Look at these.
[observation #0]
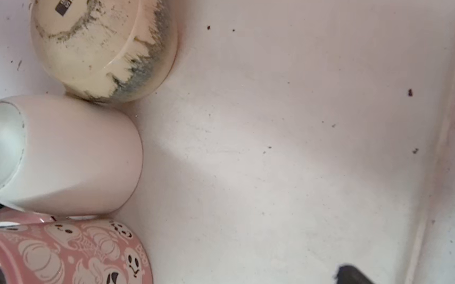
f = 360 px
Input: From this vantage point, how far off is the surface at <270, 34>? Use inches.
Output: 10.0
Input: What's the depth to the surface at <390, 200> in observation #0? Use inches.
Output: 8.8
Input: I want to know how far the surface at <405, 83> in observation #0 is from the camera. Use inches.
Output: 8.9
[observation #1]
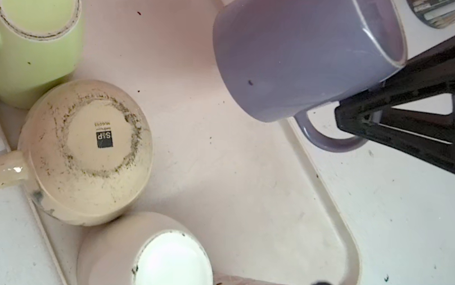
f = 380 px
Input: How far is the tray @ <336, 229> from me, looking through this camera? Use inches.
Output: 17.4
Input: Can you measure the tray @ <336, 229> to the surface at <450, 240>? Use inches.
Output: 6.3
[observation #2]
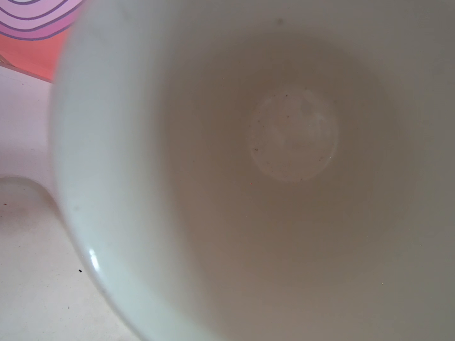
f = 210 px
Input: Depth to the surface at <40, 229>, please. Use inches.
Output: 11.7
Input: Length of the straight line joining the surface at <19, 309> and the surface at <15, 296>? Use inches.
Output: 0.5
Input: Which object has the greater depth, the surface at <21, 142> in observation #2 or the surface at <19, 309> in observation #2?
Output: surface at <21, 142> in observation #2
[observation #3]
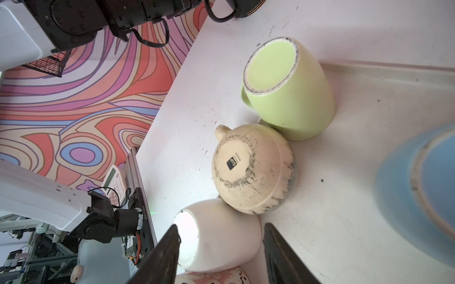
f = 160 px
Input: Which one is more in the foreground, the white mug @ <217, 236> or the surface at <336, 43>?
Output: white mug @ <217, 236>
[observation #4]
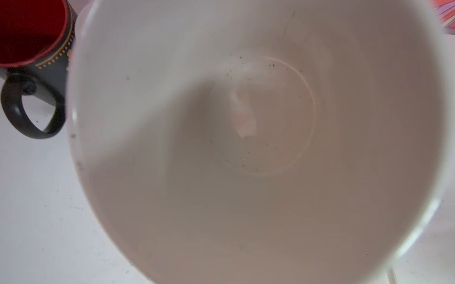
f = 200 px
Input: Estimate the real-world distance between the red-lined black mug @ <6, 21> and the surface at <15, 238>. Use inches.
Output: 9.6
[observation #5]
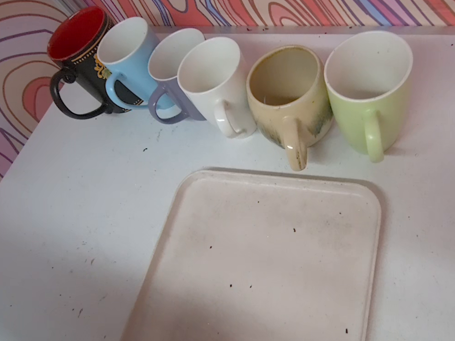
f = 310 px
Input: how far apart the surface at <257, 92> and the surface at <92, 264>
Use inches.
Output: 12.5
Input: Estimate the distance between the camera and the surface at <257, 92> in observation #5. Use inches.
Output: 14.4
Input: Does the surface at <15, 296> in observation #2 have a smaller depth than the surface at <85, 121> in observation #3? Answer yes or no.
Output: Yes.
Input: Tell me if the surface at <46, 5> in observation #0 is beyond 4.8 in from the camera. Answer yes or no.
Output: Yes.
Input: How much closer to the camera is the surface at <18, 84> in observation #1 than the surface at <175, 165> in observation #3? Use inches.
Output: 6.3
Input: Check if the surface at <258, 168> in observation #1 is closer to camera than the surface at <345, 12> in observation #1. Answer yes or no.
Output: No.
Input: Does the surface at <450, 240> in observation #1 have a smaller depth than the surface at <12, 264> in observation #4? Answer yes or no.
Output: No.
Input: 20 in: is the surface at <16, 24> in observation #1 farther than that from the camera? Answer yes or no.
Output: No.
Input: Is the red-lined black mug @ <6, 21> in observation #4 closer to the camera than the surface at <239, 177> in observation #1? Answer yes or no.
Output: Yes.
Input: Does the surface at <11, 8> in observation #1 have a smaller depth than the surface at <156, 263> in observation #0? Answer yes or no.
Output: Yes.
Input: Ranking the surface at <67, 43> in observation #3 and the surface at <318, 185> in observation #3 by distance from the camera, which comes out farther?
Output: surface at <67, 43> in observation #3
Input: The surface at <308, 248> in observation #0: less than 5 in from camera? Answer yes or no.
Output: No.
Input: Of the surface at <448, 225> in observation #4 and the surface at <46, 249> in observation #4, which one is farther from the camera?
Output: surface at <448, 225> in observation #4
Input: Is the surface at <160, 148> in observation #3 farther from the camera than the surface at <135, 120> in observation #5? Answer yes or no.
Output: No.
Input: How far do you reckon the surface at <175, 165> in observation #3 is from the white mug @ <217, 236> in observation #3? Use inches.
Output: 10.6
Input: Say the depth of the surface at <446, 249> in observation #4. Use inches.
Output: 14.2
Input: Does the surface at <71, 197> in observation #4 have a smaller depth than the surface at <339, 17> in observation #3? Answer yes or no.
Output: No.
